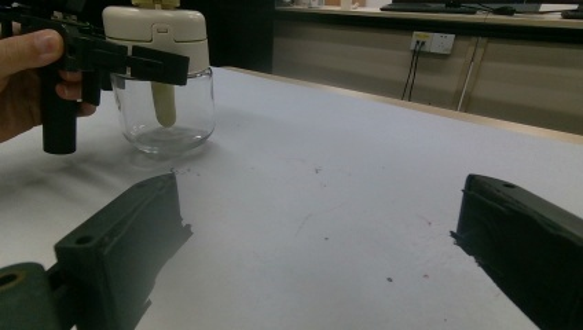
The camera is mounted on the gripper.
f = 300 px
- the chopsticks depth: Not found
